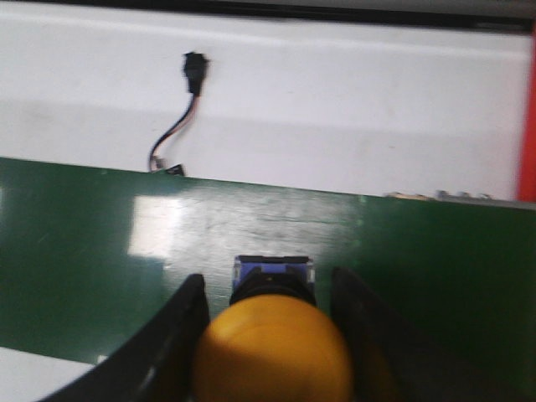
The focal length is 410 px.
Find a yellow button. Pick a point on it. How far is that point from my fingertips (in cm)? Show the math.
Where the fingertips would meet: pixel (276, 304), depth ≈ 11.7 cm
Yellow button: pixel (272, 353), depth ≈ 7.4 cm
Ahead = object depth − fingertip depth = 7.4 − 11.7 = -4.3 cm
Right of the fingertips ≈ -0.2 cm
Down from the fingertips ≈ -0.3 cm
Total distance = √(ahead² + right² + down²) = √((-4.3)² + (-0.2)² + (-0.3)²) = 4.3 cm
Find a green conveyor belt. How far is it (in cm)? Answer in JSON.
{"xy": [101, 252], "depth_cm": 32.2}
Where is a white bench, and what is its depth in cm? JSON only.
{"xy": [335, 100], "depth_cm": 38.5}
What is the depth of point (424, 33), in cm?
38.2
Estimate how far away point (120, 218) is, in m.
0.324
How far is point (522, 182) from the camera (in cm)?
31.9
